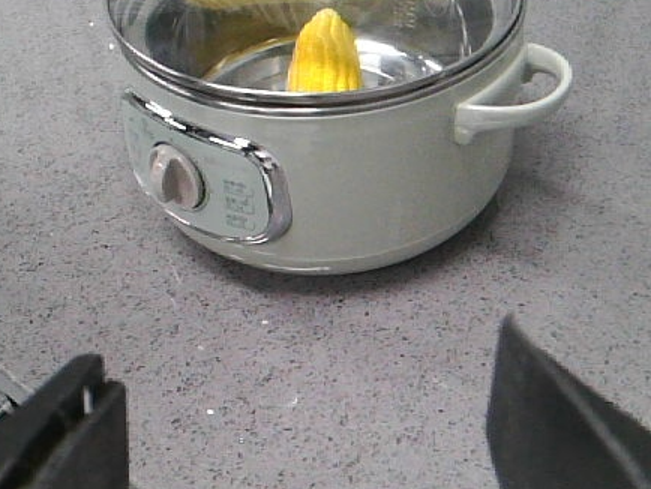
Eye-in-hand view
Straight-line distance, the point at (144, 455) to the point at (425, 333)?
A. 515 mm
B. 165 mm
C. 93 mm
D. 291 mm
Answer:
B. 165 mm
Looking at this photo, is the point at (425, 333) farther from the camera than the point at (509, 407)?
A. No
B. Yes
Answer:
B. Yes
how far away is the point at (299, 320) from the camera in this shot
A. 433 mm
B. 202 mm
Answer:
A. 433 mm
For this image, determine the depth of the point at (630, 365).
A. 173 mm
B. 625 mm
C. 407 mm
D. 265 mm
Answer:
C. 407 mm
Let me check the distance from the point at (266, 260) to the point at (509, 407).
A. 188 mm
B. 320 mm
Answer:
B. 320 mm
